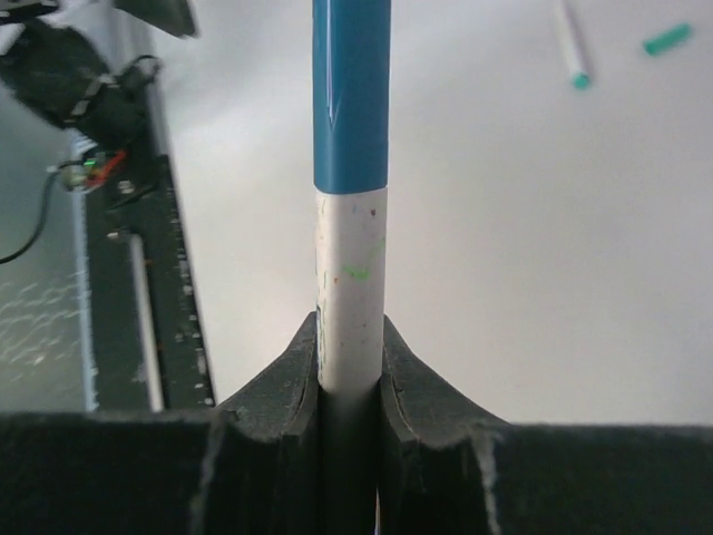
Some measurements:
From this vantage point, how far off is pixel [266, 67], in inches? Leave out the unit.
20.9
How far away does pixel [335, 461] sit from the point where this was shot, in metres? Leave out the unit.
0.090
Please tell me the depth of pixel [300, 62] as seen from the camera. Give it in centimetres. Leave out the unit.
51.5
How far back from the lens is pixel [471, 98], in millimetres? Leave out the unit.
423
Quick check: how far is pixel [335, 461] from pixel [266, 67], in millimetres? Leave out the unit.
520
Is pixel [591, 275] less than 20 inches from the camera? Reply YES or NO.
YES
